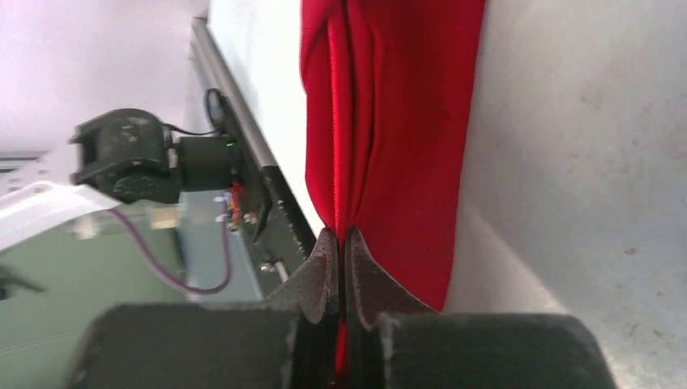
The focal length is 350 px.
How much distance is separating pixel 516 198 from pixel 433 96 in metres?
0.06

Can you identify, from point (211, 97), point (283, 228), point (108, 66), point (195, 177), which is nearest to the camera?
point (283, 228)

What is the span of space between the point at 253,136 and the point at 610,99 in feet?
1.06

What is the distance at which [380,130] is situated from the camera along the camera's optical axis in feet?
0.47

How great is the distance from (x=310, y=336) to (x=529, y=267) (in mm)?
132

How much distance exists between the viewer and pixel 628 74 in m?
0.11

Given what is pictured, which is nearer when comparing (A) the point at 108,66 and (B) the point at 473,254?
(B) the point at 473,254

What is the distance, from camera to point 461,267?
17.3cm

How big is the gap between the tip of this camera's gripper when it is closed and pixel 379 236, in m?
0.02

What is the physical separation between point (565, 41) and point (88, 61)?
2.162ft

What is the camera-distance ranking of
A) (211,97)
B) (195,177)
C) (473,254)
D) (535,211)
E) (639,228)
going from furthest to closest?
(211,97) → (195,177) → (473,254) → (535,211) → (639,228)

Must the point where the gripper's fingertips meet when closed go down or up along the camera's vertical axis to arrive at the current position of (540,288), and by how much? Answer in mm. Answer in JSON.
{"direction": "down", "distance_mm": 21}

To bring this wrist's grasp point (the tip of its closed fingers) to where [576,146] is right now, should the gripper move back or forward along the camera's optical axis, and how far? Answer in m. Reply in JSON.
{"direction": "back", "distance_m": 0.021}

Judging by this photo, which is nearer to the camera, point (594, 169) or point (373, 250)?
point (594, 169)

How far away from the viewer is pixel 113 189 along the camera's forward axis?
1.059 ft

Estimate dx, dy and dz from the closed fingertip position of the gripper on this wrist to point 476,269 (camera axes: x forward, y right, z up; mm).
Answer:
(17, 64, -19)

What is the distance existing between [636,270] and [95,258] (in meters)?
0.99

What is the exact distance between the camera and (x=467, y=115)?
0.16m

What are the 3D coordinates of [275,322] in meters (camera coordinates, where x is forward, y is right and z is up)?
(0.032, -0.006, -0.012)

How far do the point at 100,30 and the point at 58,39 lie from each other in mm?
56

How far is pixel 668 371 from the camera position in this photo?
0.11 m

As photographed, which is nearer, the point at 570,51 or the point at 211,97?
the point at 570,51

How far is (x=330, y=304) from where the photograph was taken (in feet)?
0.24

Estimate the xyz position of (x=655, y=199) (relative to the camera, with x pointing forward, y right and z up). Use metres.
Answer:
(0.110, 0.099, -0.002)

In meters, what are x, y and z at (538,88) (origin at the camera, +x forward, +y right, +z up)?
(0.138, 0.076, 0.042)

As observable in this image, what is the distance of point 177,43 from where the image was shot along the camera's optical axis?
0.59 m

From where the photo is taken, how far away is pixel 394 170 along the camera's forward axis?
0.505 feet
